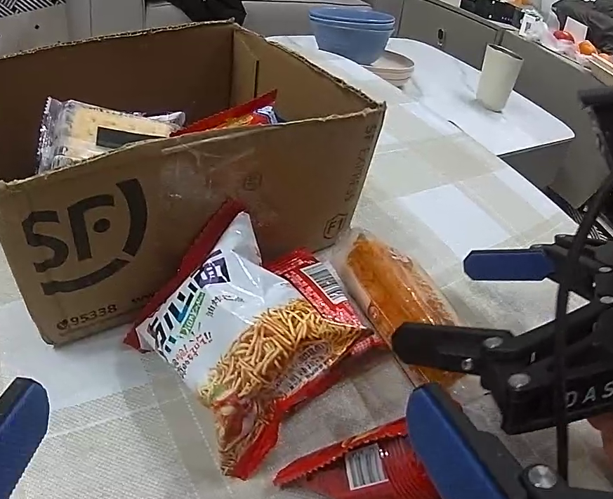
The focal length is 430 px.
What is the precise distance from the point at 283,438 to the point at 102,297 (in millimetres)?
128

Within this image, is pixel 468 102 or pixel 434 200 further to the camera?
pixel 468 102

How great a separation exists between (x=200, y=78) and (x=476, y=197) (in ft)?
1.060

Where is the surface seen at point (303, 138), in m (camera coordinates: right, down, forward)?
(0.000, -0.061, 0.236)

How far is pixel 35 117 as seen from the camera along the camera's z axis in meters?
0.298

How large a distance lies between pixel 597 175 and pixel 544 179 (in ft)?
1.690

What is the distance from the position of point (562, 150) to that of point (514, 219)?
1.107 meters

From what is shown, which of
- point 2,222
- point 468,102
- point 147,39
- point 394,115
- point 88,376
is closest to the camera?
point 2,222

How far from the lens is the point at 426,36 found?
2.034 m

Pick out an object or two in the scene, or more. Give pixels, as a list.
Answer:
- white noodle snack bag [241,331]
- cardboard box [170,211]

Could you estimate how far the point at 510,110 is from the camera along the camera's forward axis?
49.78 inches

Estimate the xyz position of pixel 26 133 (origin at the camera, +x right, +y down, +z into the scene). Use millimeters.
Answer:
(-228, -101, 298)

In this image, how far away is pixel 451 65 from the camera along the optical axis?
4.952ft

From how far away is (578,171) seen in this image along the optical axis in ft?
5.227

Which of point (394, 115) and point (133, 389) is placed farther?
point (394, 115)

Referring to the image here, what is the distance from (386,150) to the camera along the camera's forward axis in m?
0.513

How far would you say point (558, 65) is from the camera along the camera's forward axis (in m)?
1.459

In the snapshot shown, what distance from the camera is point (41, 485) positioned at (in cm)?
17.0
